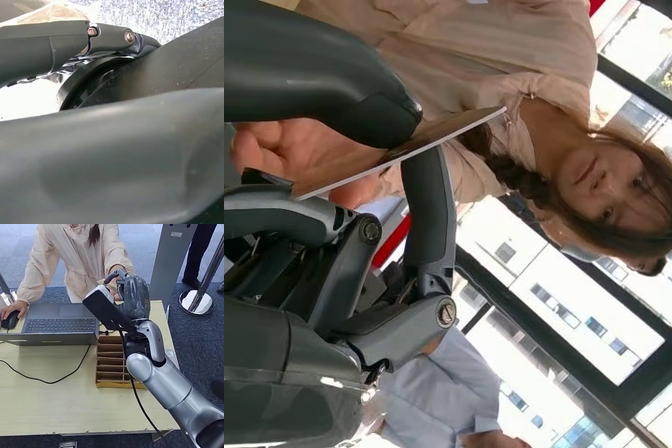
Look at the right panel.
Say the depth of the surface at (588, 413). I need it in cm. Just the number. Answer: 314.0
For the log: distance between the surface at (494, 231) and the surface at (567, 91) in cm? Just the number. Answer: 261.3
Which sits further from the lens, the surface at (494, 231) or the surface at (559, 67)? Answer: surface at (494, 231)
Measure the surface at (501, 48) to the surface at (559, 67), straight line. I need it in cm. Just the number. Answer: 10.8
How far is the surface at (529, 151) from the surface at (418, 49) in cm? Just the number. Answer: 27.5
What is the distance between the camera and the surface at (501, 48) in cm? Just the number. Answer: 72.8
